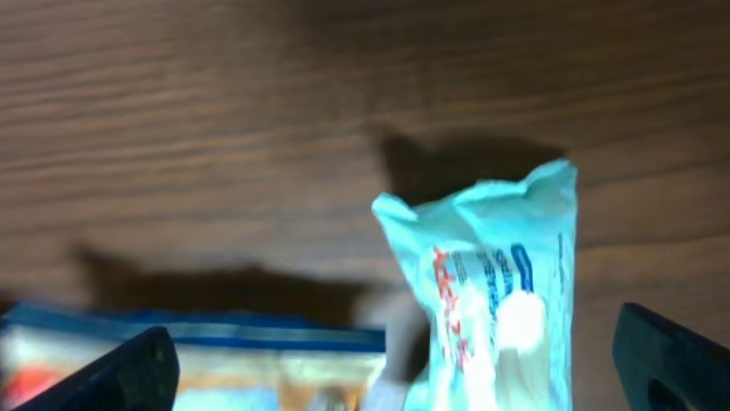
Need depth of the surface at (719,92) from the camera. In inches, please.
From the viewpoint of this photo, the surface at (719,92) is 7.1 inches away.

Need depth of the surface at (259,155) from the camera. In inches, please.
From the viewpoint of this photo, the surface at (259,155) is 7.4 inches away.

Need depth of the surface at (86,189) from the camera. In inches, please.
From the viewpoint of this photo, the surface at (86,189) is 7.5 inches away.

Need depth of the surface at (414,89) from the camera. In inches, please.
From the viewpoint of this photo, the surface at (414,89) is 7.2 inches away.

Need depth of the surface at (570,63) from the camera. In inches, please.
From the viewpoint of this photo, the surface at (570,63) is 7.1 inches away.

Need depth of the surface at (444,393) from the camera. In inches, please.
From the viewpoint of this photo, the surface at (444,393) is 6.3 inches away.

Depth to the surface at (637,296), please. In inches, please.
From the lens, the surface at (637,296) is about 7.5 inches away.

